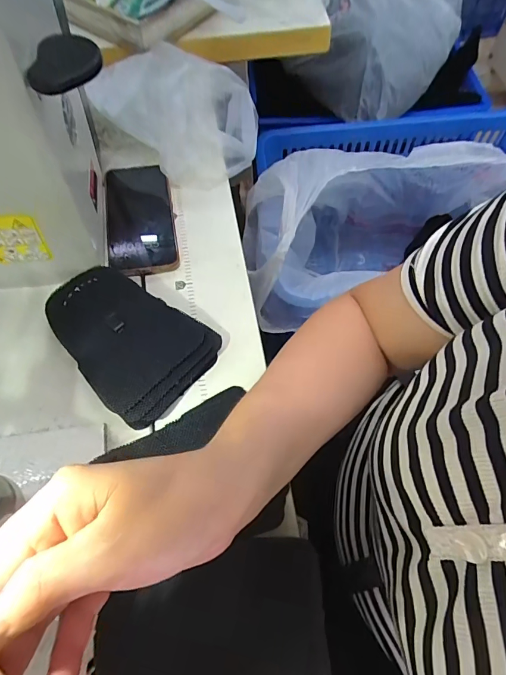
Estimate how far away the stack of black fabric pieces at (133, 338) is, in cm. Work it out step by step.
Endpoints: (70, 279), (183, 395)
Actual span ≈ 15.5 cm
Span in pixels = √((183 − 70)² + (395 − 279)²) = 162 px
Focal length ≈ 400 px
Distance = focal length × actual span ÷ span in pixels = 400 × 15.5 ÷ 162 = 38.3 cm
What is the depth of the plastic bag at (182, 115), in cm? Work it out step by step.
Endpoints: (125, 58), (248, 168)
Actual span ≈ 20.8 cm
Span in pixels = √((248 − 125)² + (168 − 58)²) = 165 px
Distance = focal length × actual span ÷ span in pixels = 400 × 20.8 ÷ 165 = 50.4 cm
